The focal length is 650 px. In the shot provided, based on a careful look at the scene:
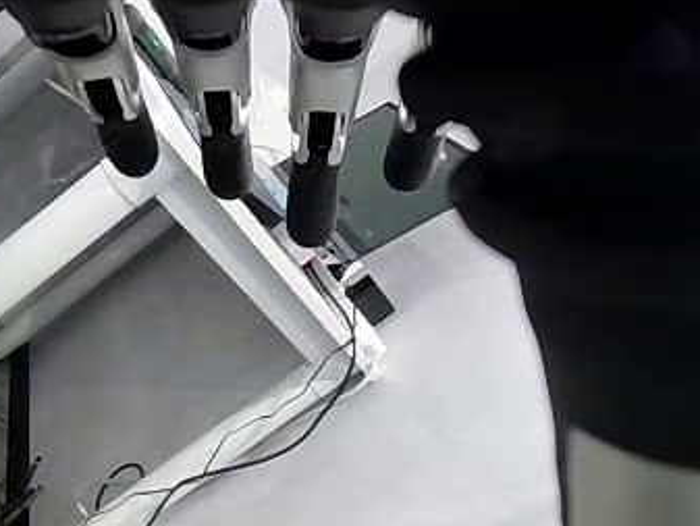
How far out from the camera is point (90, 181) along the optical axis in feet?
2.074

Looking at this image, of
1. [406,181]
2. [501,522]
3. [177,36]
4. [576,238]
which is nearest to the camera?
[576,238]

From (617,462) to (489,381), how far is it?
29.02 inches

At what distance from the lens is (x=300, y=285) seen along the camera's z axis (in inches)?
29.11

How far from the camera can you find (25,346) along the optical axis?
1210 millimetres

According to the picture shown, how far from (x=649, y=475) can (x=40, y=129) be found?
115.4 cm

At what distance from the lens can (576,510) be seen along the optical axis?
90 mm

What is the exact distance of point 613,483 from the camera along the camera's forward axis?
80mm

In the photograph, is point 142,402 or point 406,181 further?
point 142,402

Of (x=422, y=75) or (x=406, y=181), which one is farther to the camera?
(x=406, y=181)

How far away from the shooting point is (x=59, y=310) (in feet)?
4.006

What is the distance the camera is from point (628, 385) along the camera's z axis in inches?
2.78

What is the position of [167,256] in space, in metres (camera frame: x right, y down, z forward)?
(-0.360, -0.011, 1.235)

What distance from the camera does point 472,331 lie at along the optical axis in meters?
0.855

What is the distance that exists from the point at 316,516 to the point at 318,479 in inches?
1.88

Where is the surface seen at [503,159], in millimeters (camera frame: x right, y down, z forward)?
(15, -10, 68)

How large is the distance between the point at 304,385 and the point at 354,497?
145 mm

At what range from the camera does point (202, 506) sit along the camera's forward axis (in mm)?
822

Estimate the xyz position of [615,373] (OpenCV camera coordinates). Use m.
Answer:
(0.027, 0.012, 0.071)

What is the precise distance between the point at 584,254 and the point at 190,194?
613mm

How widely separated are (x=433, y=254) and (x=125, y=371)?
1.776 ft

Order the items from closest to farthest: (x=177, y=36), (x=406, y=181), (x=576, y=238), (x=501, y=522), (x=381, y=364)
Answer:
(x=576, y=238) → (x=177, y=36) → (x=406, y=181) → (x=501, y=522) → (x=381, y=364)

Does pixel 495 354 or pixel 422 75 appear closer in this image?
pixel 422 75
